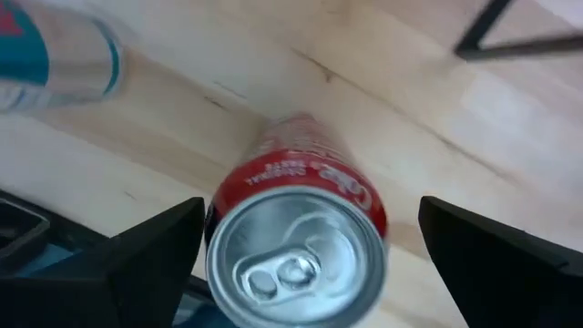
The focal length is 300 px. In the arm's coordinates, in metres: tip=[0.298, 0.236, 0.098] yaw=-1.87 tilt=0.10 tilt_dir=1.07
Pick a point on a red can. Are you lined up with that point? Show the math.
Red can: at (296, 245)
Going straight down, the gripper lands at: (321, 213)
Gap right in the image ≈ -0.007 m
Gap up in the image ≈ 0.003 m
Image right, in the arm's axes = (cos(yaw), sin(yaw)) = (cos(-1.87), sin(-1.87)) = (-0.295, -0.956)
Image up, in the arm's axes = (-sin(yaw), cos(yaw)) = (0.956, -0.295)
Move = gap right · image right + gap up · image up = -0.007 · (-0.295, -0.956) + 0.003 · (0.956, -0.295) = (0.005, 0.006) m
Target = tip + move = (0.298, 0.236) + (0.005, 0.006) = (0.303, 0.242) m
Length of the move = √(0.005² + 0.006²) = 0.008 m
Lined up (within 0.02 m)? 0.008 < 0.02, so yes
